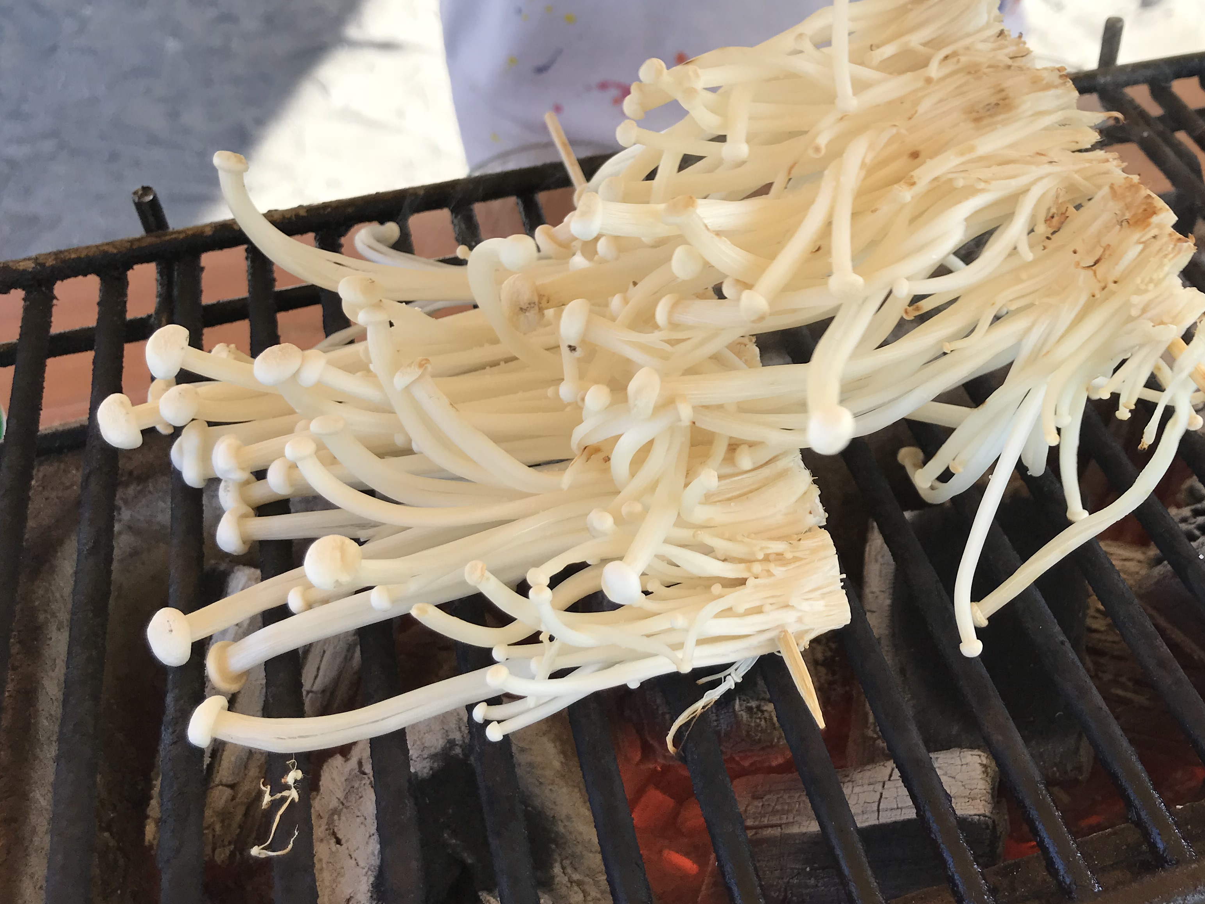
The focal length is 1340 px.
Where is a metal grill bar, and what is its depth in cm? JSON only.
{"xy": [971, 678], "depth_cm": 30.4}
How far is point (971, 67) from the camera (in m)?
0.312
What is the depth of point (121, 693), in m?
0.352
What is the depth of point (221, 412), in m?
0.300
